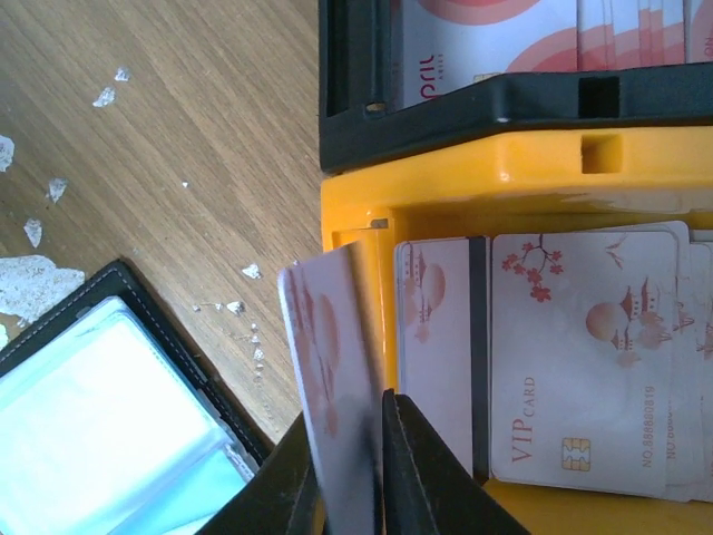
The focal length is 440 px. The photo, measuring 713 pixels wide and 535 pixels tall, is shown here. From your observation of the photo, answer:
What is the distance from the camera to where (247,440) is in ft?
0.536

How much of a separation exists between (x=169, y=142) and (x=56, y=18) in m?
0.062

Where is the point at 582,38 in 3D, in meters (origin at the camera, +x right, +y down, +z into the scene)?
(0.071, -0.073, 0.137)

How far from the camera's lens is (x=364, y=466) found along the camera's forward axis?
0.085 meters

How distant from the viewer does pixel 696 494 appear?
0.143m

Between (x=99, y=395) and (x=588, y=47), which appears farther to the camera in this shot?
(x=99, y=395)

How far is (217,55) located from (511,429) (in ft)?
0.552

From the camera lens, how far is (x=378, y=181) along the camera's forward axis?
0.107m

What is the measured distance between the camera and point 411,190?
99 mm

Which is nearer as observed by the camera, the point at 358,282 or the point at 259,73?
the point at 358,282

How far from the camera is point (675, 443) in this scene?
142mm

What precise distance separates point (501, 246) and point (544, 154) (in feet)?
0.210

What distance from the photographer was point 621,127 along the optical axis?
77 mm

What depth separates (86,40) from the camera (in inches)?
6.27

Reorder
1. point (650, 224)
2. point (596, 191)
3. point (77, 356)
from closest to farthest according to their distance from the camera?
point (596, 191) < point (650, 224) < point (77, 356)

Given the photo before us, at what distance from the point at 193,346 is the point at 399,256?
95 millimetres

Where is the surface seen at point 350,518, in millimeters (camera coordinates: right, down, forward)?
(-1, 43, 75)
